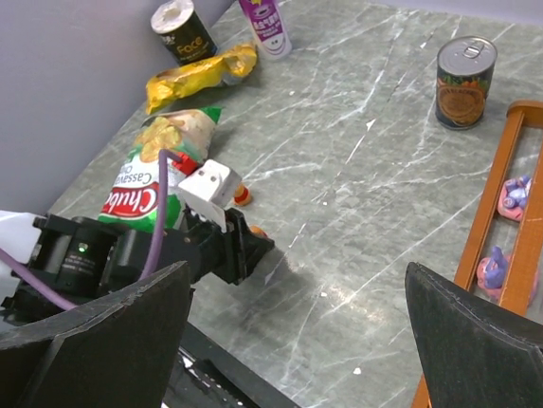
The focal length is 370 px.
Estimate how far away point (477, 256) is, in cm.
45.2
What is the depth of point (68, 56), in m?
0.690
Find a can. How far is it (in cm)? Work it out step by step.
Pixel: (466, 59)
Edge pixels: (437, 76), (489, 88)
Size in pixels = sqrt((489 - 437)^2 + (88 - 76)^2) = 53 px
Physical size ≈ 7.2 cm
Distance from the camera = focal length * physical size / size in pixels = 370 * 7.2 / 53 = 50.3 cm
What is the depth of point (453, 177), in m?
0.535
